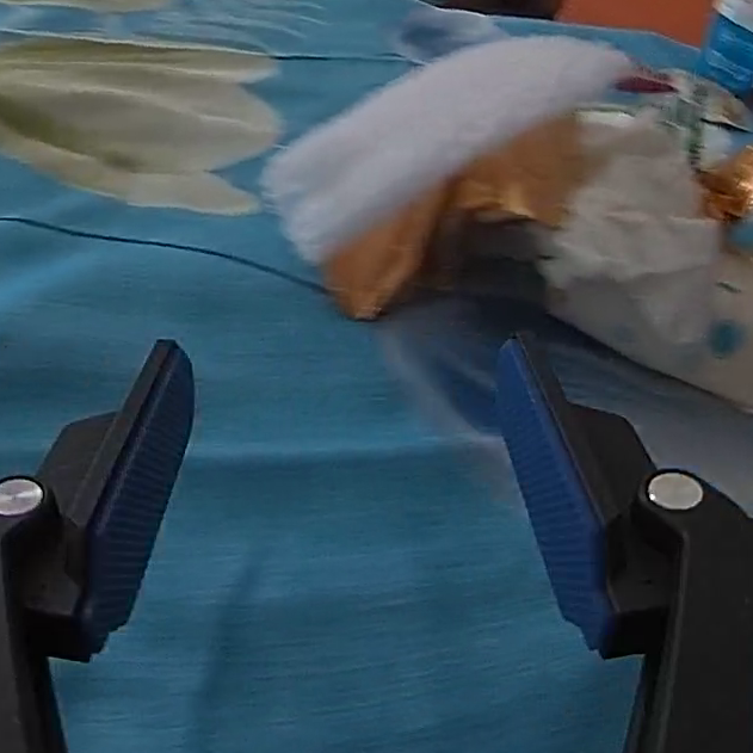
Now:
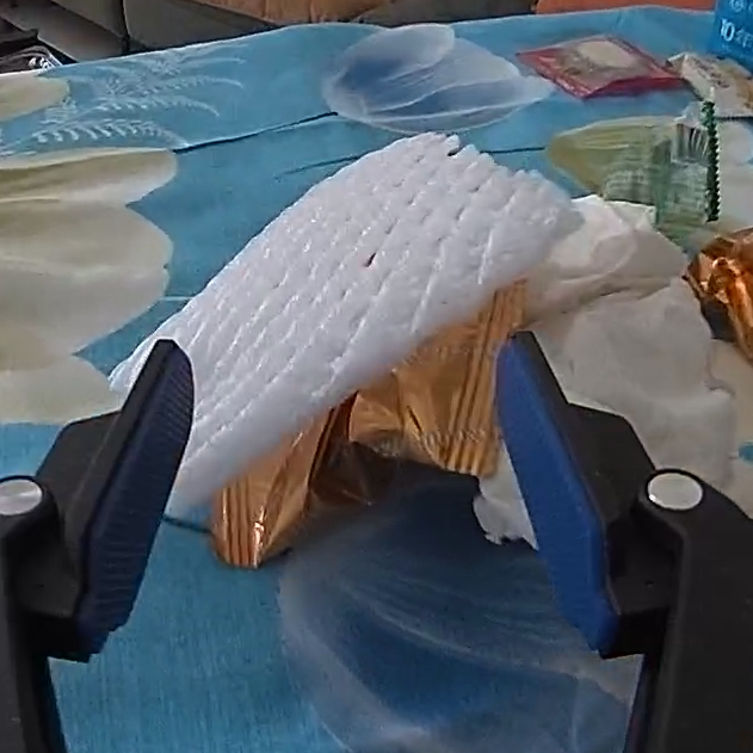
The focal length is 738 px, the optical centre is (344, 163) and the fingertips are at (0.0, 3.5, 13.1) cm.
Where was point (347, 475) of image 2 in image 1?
[442, 258]
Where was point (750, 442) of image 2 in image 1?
[724, 319]
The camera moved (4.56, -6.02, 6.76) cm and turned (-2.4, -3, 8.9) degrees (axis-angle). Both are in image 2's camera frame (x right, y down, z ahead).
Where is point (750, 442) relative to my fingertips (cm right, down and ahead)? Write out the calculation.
Match in image 1: (724, 319)
Lens distortion: too large to triangulate
Depth by eye ≈ 15.6 cm
Right of the camera ≈ 10.3 cm
Down from the camera ≈ 7.1 cm
From the fingertips = (right, down, depth) − fingertips = (10.3, 7.1, 15.6) − (0.0, 3.5, 13.1) = (10.3, 3.6, 2.5) cm
Would closing now pinch that exact spot? no
